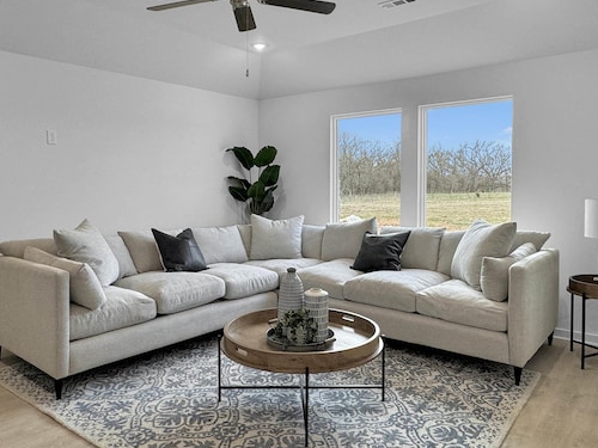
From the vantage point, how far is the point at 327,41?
4.87 meters

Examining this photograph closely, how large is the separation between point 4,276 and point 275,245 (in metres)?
2.56

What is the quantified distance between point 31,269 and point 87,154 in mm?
1734

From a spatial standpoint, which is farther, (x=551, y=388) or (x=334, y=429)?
(x=551, y=388)

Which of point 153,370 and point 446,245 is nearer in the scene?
point 153,370

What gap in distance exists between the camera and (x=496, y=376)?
11.0ft

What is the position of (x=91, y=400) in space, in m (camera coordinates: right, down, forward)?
(-1.25, 1.07, 2.93)

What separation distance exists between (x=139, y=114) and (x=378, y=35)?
2.43m

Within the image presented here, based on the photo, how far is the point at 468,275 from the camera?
12.5 ft

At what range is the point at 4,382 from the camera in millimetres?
3194

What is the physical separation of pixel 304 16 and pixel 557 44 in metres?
2.08

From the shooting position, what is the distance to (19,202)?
405 centimetres

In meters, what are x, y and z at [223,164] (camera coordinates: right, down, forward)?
(-0.91, -0.71, 5.90)

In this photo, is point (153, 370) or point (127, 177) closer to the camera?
point (153, 370)

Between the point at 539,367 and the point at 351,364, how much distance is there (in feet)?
5.87

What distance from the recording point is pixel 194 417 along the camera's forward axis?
2730 millimetres

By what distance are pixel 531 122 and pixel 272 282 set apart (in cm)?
269

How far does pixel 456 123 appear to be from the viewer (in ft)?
16.3

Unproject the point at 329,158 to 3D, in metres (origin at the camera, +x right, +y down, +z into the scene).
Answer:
(0.35, -0.77, 5.82)

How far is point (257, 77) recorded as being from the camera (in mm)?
5851

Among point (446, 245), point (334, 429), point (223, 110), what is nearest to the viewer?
point (334, 429)

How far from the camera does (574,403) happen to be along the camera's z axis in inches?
117

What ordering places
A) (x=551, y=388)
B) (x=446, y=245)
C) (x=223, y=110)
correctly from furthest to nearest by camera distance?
1. (x=223, y=110)
2. (x=446, y=245)
3. (x=551, y=388)
